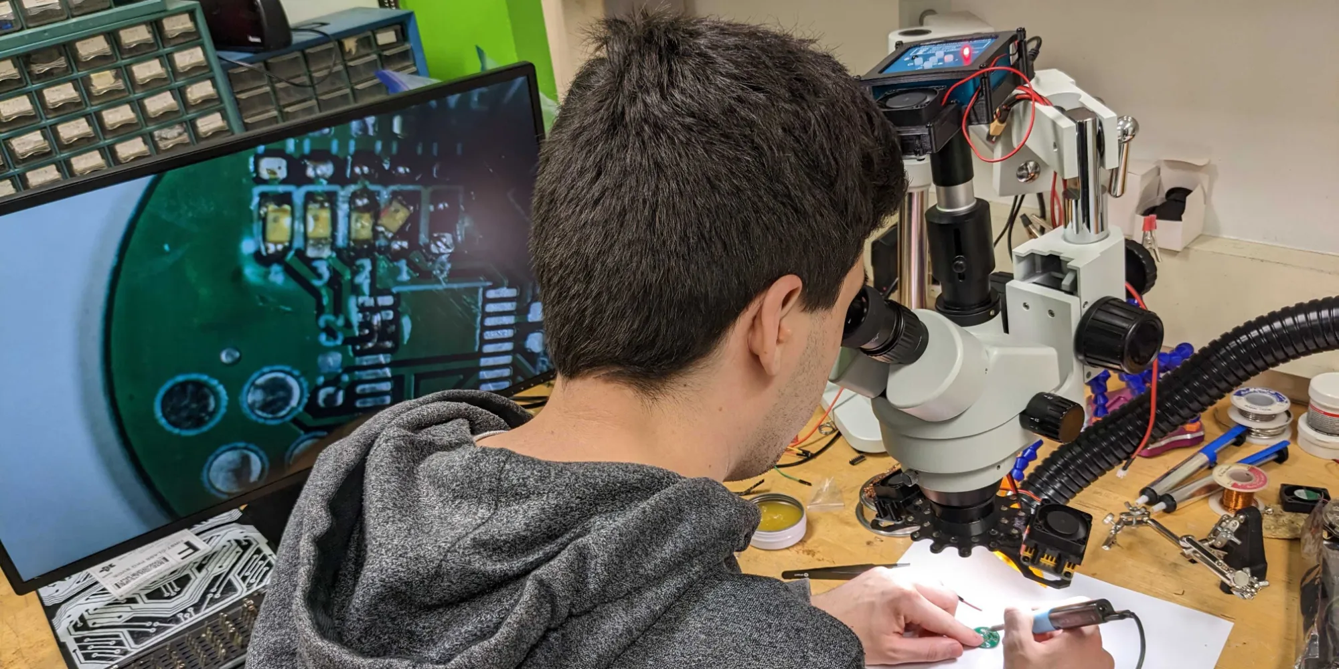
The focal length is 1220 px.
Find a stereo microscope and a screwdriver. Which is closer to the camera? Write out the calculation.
Stereo microscope: pixel (984, 313), depth ~ 94.5 cm
Screwdriver: pixel (1190, 465), depth ~ 114.4 cm
Comparison: 94.5 < 114.4
Closer: stereo microscope
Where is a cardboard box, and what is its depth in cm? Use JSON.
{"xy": [1154, 193], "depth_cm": 130.7}
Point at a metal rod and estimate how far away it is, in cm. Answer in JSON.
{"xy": [1084, 182], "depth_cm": 88.4}
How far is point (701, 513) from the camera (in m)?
0.75
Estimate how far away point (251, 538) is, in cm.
117.3
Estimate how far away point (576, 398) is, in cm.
83.4
